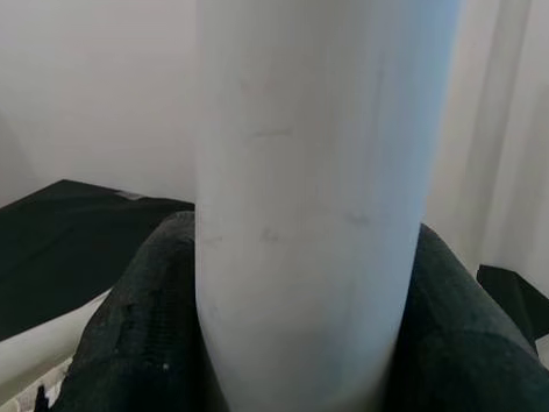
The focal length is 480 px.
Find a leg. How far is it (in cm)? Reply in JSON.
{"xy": [311, 165], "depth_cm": 5.4}
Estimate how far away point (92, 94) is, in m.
0.826
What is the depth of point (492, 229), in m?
0.618
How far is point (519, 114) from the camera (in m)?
0.561
